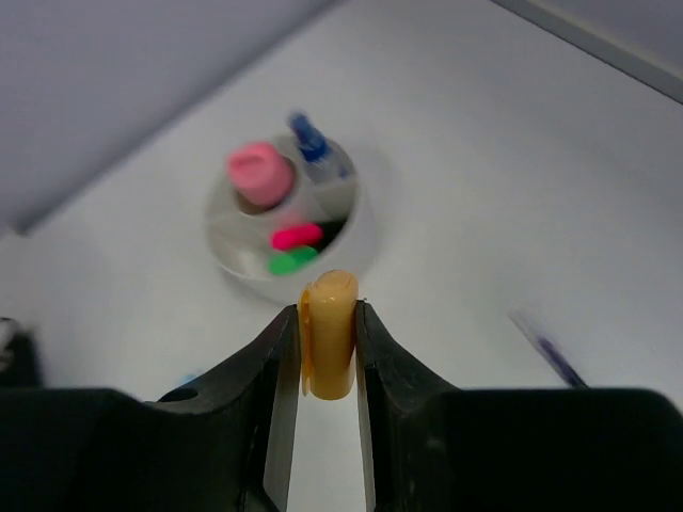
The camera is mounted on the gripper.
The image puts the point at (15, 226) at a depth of 60 cm.
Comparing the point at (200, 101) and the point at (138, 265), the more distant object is the point at (200, 101).
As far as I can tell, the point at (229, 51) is 59 cm from the camera.
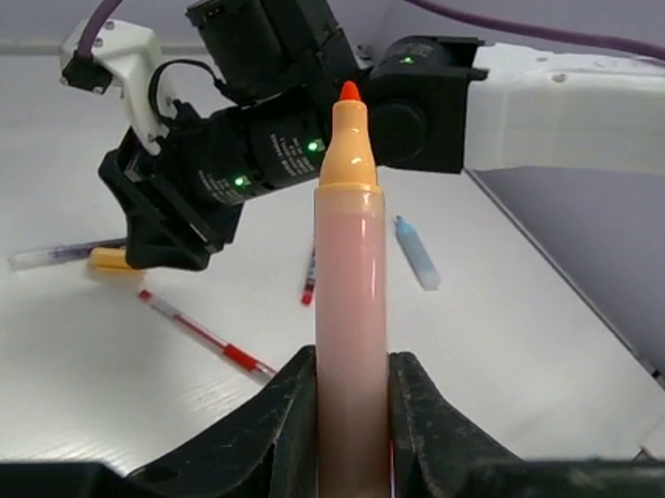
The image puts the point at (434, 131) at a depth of 34 cm.
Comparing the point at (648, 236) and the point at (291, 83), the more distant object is the point at (648, 236).
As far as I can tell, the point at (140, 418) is 45 cm from the camera.
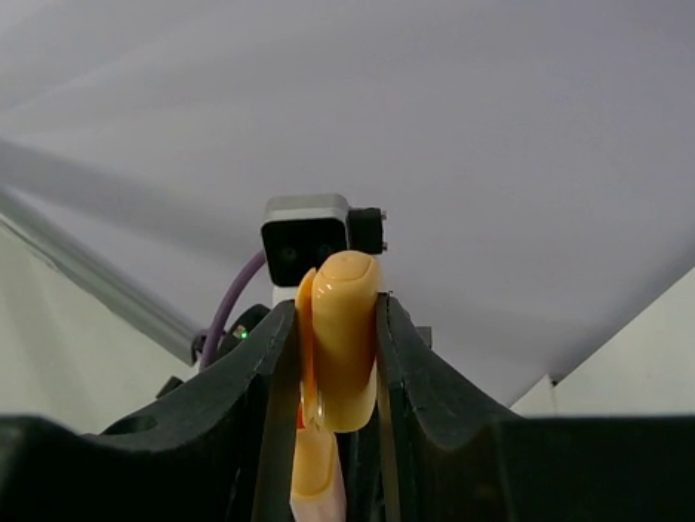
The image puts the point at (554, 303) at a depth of 72 cm.
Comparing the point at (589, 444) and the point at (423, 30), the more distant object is the point at (423, 30).
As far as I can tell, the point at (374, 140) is 68 cm from the camera.
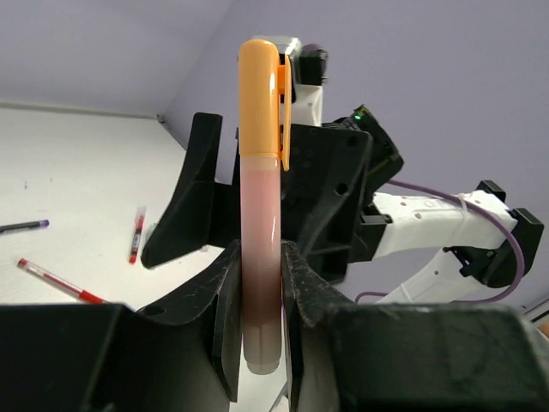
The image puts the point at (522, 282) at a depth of 72 cm.
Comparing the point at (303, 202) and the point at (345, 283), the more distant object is the point at (345, 283).
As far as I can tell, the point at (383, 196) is 39 cm from the camera.
